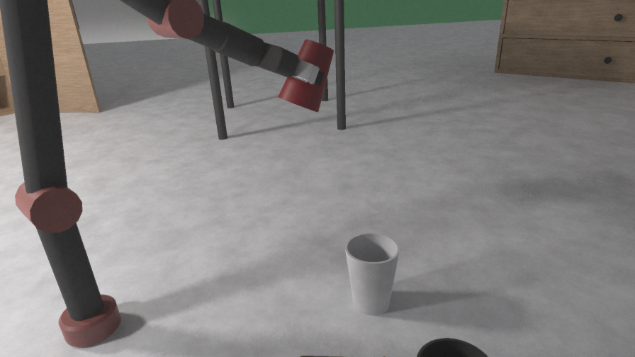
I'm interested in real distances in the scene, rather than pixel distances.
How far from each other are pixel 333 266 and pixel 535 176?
22.58 inches

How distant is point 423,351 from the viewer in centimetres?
38.6

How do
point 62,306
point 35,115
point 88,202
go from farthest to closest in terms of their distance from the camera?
point 88,202
point 62,306
point 35,115

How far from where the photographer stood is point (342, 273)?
0.66 m

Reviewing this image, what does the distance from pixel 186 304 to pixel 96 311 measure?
0.388ft

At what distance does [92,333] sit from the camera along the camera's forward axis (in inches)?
21.15

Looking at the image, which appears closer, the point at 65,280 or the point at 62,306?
the point at 65,280

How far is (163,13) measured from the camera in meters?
0.53

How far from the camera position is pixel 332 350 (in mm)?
521

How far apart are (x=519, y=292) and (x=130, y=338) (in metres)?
0.55

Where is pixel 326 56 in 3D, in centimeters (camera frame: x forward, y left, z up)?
(73.2, -1.6, 21.7)

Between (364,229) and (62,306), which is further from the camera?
(364,229)

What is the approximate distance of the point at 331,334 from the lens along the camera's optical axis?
1.791 feet

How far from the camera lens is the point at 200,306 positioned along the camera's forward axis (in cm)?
60.6

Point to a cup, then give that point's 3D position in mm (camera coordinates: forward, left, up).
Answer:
(372, 275), at (534, -71, -126)

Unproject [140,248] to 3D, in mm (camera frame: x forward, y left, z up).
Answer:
(753, 324, -128)

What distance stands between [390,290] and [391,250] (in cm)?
5.4

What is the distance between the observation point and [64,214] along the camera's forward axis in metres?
0.48
